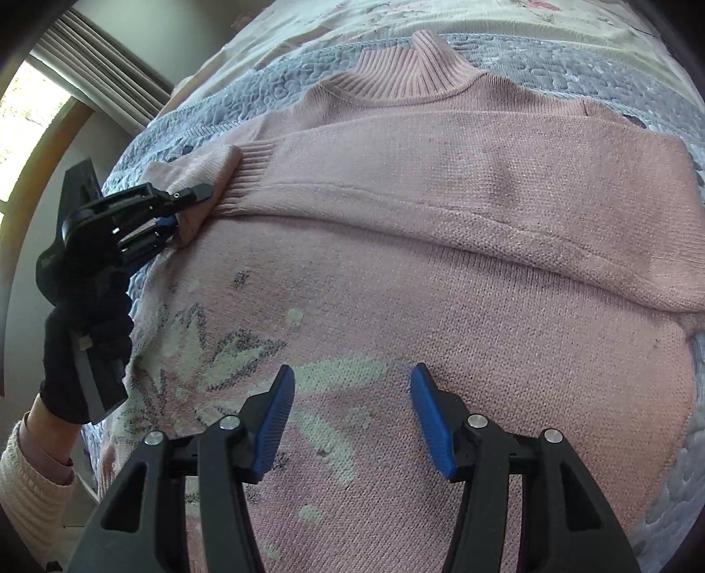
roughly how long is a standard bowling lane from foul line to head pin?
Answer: about 18.3 m (60 ft)
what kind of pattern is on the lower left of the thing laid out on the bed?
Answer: pale leaf or flower shapes with dark speckled outlines
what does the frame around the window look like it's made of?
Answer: brown wood
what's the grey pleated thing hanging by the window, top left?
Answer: a curtain
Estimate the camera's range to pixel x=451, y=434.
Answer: 2.8 inches
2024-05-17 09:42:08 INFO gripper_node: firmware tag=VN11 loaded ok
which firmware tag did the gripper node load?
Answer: VN11
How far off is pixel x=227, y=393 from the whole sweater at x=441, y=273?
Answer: 5.8 inches
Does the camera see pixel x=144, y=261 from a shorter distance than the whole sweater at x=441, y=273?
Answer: No
